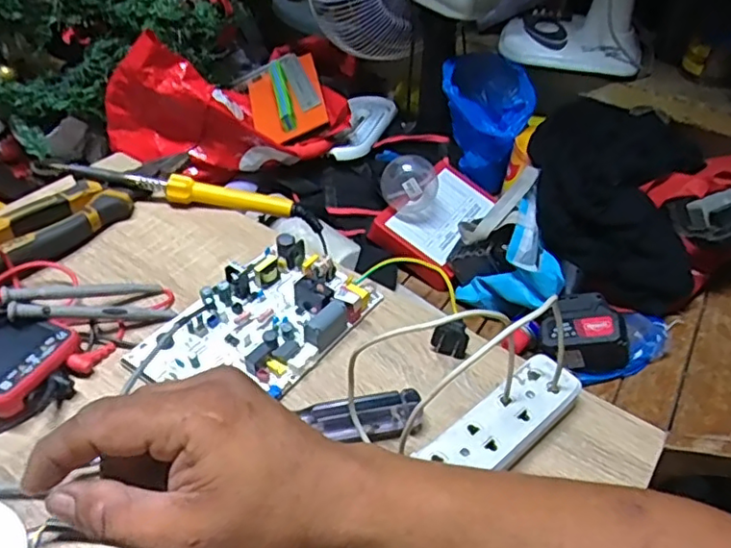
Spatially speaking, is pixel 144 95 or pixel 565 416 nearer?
pixel 565 416

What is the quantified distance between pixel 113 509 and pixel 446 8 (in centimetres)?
88.2

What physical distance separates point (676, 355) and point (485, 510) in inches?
25.70

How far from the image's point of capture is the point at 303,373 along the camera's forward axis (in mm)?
448

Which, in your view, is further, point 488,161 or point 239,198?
point 488,161

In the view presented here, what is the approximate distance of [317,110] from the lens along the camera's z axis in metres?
1.07

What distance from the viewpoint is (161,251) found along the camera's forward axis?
549 mm

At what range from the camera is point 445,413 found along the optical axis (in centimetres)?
42.9

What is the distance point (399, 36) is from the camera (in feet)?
3.44

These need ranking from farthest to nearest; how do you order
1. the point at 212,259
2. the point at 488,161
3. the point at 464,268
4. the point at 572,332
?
the point at 488,161 > the point at 464,268 > the point at 572,332 > the point at 212,259

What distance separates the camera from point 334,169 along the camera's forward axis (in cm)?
110.8

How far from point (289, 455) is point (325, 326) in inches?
7.20

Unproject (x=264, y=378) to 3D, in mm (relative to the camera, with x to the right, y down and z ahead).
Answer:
(-73, 75, 441)

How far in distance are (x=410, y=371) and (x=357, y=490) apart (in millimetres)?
179

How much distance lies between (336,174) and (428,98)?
0.735ft

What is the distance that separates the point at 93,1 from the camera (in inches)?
40.94

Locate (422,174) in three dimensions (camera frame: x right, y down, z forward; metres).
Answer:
(0.092, -0.160, 0.964)

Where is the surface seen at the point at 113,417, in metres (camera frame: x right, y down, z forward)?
(-0.106, 0.061, 0.262)

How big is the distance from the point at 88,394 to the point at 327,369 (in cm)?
16.8

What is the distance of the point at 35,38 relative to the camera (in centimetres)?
104.5

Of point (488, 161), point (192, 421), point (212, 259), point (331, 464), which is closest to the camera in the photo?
point (192, 421)

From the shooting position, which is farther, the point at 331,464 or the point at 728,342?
the point at 728,342

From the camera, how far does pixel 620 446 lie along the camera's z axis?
0.41 meters
